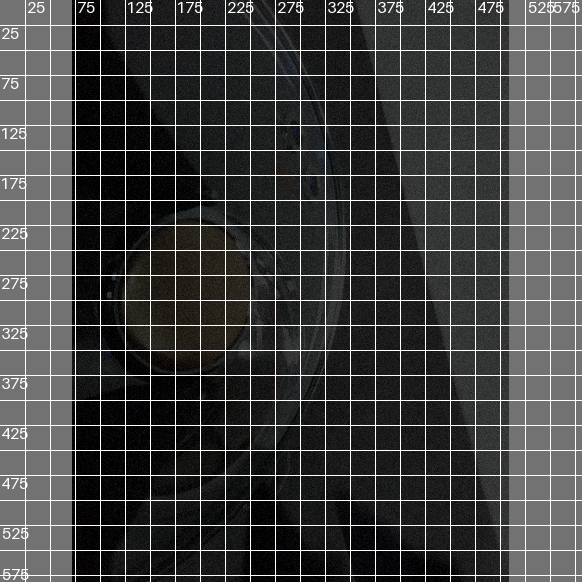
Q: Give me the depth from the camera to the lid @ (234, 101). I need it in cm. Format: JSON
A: {"estimate_cm": 19.6}
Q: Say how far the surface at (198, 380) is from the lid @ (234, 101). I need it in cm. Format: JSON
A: {"estimate_cm": 12.3}
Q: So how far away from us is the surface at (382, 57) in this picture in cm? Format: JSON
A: {"estimate_cm": 76.9}
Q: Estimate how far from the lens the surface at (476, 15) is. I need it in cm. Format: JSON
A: {"estimate_cm": 65.9}
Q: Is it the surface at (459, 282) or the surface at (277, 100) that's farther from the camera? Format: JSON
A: {"estimate": "surface at (459, 282)"}
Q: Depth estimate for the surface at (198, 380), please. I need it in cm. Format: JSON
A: {"estimate_cm": 12.0}
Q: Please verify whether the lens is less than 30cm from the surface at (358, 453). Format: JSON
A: {"estimate": false}
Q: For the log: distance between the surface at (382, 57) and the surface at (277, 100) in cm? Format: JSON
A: {"estimate_cm": 64.8}
